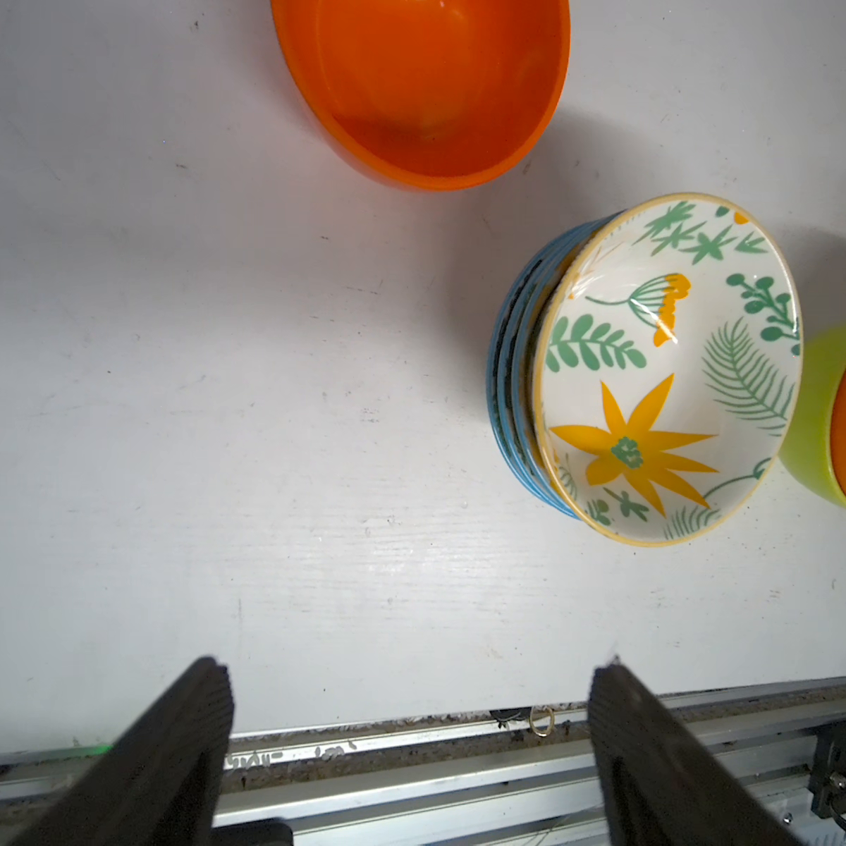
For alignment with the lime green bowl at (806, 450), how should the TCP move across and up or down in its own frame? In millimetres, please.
right 222 millimetres, then down 51 millimetres
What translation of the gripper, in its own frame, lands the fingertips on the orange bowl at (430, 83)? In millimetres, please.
right 7 millimetres, then up 116 millimetres, then forward 190 millimetres
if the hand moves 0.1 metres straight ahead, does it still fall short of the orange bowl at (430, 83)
yes
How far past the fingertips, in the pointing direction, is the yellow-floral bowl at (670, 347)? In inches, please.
about 5.8 inches
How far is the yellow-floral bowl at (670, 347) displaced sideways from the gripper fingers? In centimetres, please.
right 11.8 centimetres
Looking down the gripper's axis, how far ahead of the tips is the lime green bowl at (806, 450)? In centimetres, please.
about 16.9 centimetres
